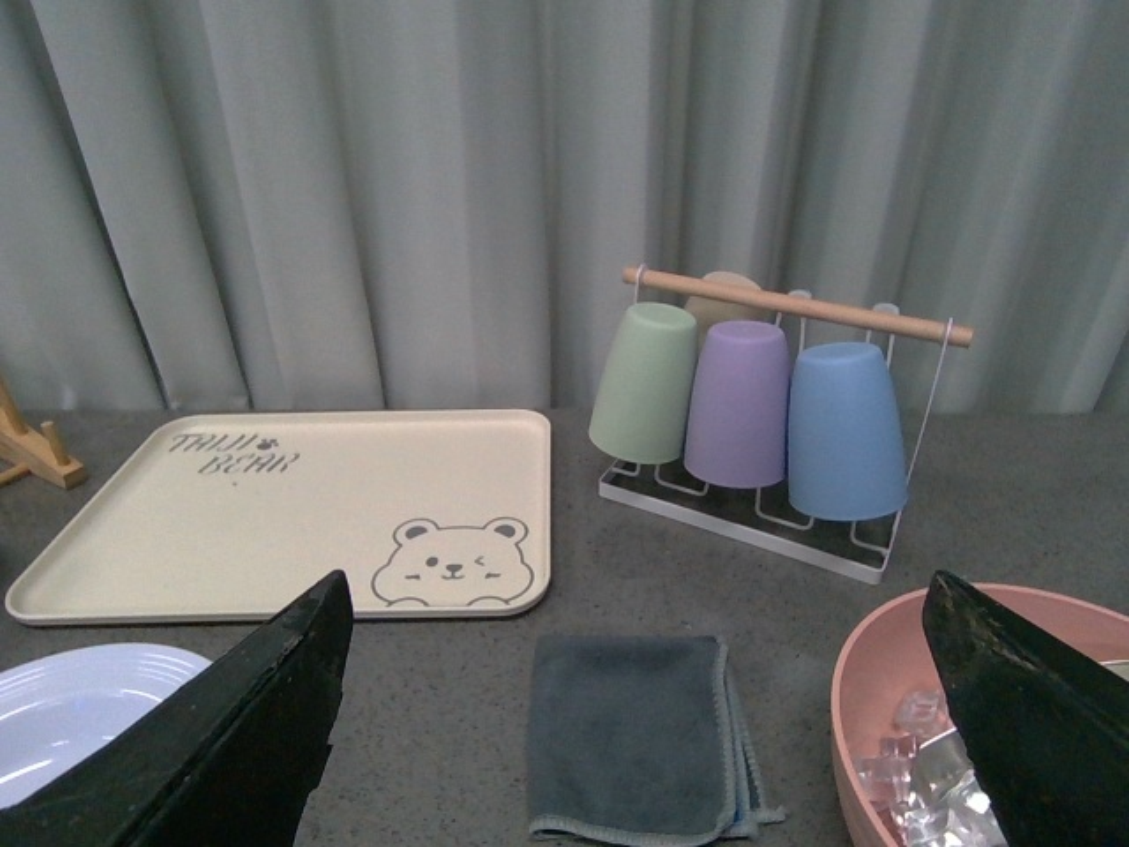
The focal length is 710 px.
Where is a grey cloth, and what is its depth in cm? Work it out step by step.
Pixel: (641, 759)
Endpoints: (528, 740), (750, 742)
Span in the image = √((750 - 528)² + (742 - 740)²) = 222 px
True span ≈ 12.3 cm
Depth = focal length · true span / span in the image = 710 · 12.3 / 222 = 39.3 cm
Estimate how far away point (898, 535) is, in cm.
55.2
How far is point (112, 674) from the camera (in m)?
0.400
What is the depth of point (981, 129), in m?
0.621
